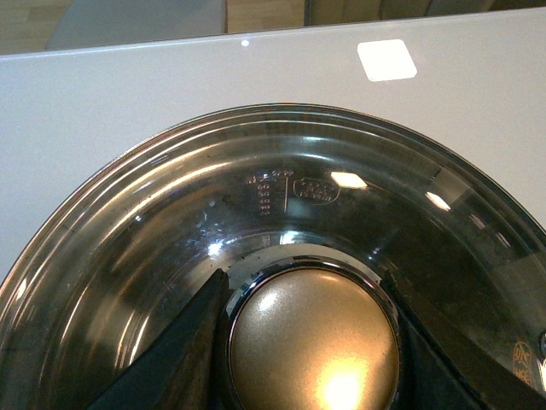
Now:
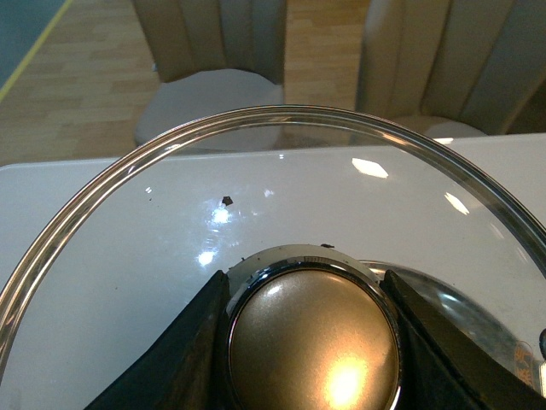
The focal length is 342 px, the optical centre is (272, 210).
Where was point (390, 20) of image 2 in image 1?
out of view
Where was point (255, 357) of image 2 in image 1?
moved
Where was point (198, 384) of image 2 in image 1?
on the gripper
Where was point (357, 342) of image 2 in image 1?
moved
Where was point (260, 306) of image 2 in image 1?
moved
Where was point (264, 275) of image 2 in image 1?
moved
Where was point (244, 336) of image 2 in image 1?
moved
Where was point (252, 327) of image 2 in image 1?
moved
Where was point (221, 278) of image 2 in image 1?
on the gripper
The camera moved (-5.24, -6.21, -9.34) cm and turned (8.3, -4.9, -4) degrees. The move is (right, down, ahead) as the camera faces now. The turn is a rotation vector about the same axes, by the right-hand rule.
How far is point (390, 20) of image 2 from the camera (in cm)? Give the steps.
Same point in image 1: out of view, so can't triangulate
Depth by eye ≈ 78.7 cm
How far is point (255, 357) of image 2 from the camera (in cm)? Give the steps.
Same point in image 1: it moved, so can't triangulate
Depth by eye ≈ 7.6 cm
